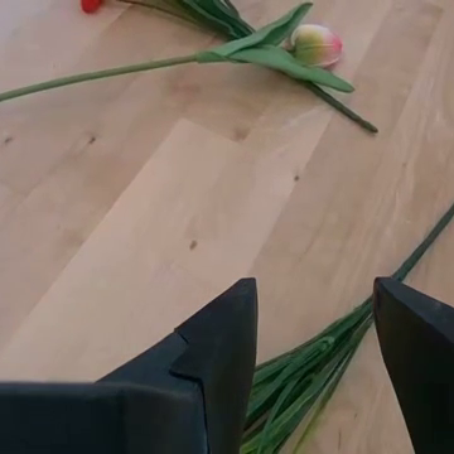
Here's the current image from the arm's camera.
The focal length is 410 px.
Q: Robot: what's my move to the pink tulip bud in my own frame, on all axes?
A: 19 mm to the right / 82 mm up / 238 mm forward
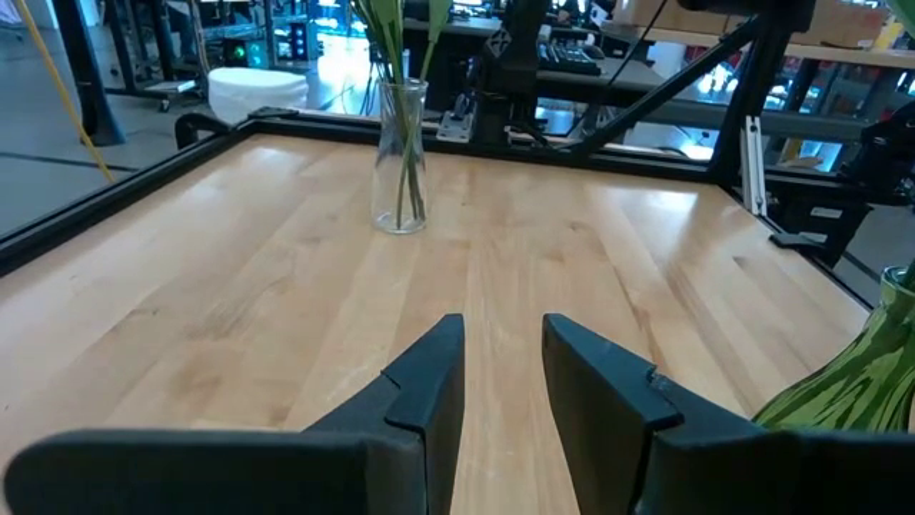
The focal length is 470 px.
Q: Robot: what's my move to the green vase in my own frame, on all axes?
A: 171 mm to the right / 75 mm down / 83 mm forward
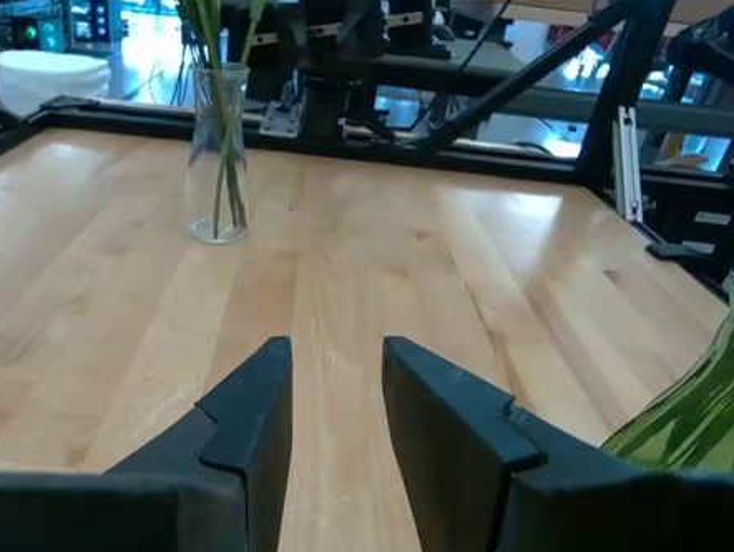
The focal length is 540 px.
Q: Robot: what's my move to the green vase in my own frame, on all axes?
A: 164 mm to the right / 85 mm down / 97 mm forward
